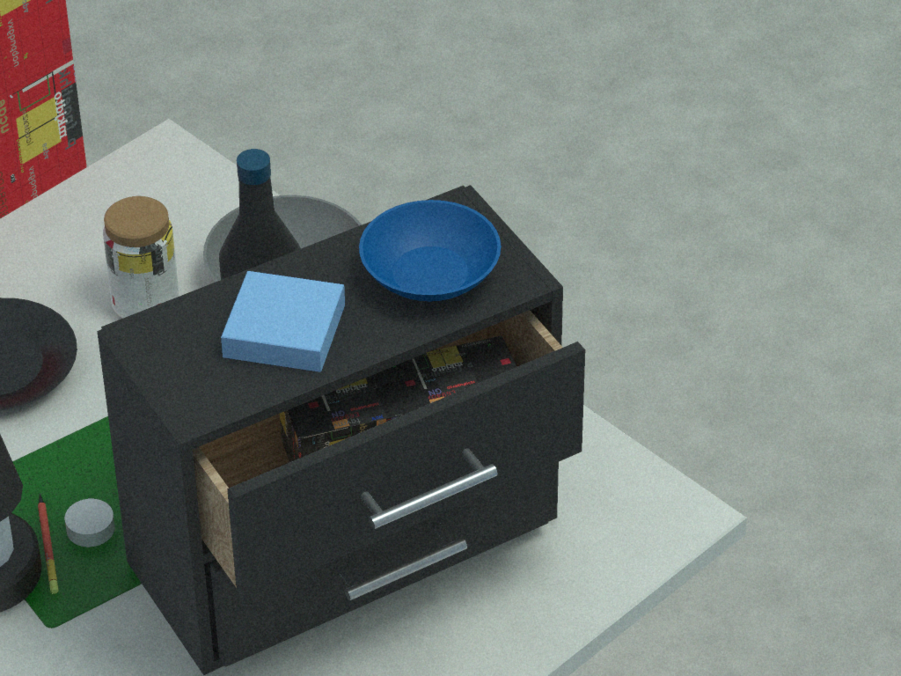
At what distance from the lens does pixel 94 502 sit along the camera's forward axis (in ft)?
8.628

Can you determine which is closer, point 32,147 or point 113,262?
point 113,262

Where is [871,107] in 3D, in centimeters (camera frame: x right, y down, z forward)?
(64.1, -35.0, 434.1)

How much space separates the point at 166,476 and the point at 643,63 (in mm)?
2189

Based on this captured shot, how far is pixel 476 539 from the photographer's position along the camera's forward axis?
2.569 meters

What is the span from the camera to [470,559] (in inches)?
102.42

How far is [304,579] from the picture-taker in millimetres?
2475

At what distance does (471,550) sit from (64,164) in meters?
0.908

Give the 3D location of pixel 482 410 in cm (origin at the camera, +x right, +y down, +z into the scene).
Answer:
(2.7, 6.0, 237.6)

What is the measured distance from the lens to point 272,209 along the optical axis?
2.575 metres

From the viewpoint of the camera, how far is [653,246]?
4118 mm

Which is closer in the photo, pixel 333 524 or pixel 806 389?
pixel 333 524

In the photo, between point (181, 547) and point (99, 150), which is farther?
point (99, 150)

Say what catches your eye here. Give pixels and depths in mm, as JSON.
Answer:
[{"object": "box", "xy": [283, 321], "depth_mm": 2369}, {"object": "cap", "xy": [90, 522], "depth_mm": 2612}]

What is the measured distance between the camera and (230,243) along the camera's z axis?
8.521 ft

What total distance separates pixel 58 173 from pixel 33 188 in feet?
0.118

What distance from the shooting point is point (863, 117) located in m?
4.325

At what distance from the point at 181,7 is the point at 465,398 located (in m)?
2.297
